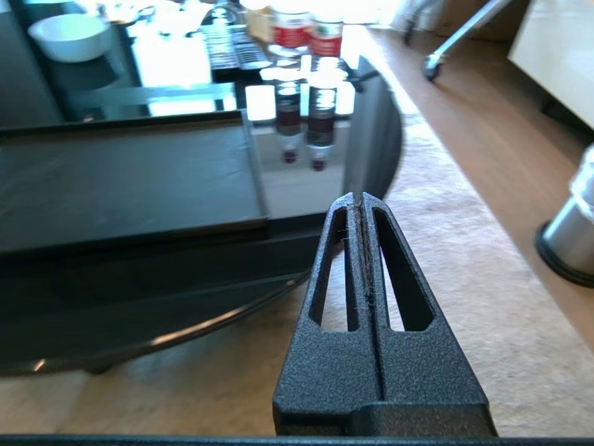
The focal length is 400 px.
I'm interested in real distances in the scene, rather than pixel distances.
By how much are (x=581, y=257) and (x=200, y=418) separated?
0.966m

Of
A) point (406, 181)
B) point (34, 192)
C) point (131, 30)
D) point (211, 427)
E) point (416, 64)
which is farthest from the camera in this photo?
point (416, 64)

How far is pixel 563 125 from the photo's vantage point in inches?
60.13

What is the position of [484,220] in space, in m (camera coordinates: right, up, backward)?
(0.549, 0.005, -1.150)

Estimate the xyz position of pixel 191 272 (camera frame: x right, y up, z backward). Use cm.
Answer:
(-10.9, -5.2, -42.8)

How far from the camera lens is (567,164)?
1357 millimetres

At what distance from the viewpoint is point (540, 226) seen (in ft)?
3.730

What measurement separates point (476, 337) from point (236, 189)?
0.696 metres

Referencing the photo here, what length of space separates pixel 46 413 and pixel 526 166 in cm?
147.7

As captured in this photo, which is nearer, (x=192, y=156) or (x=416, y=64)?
(x=192, y=156)

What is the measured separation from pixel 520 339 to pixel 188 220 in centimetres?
81.3

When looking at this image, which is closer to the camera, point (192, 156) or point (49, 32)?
point (192, 156)

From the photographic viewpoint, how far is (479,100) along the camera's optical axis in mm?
1635

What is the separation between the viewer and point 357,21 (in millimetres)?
2159

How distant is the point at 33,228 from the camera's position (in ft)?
1.489

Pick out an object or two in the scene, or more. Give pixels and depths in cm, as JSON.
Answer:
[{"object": "tray", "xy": [106, 179], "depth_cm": 51.4}]

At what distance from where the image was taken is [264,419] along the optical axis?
76.2cm

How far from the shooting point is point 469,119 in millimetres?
1537
